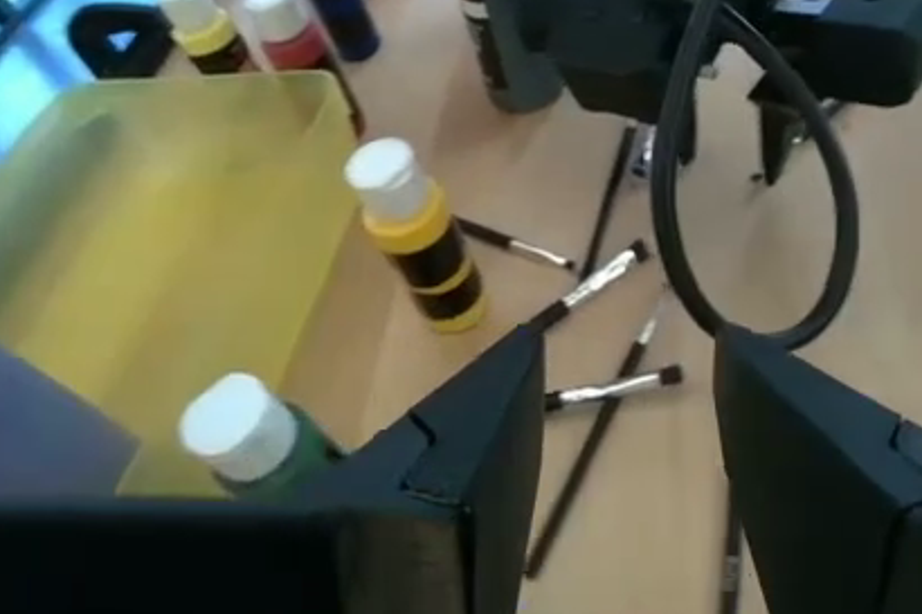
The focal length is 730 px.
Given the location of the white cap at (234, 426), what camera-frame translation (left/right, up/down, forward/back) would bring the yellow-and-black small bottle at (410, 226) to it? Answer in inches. 1.5 left, then 2.4 down, then 2.9 back
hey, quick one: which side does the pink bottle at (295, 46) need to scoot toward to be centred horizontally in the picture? right
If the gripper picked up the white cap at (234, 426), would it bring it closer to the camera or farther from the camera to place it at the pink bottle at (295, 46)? farther
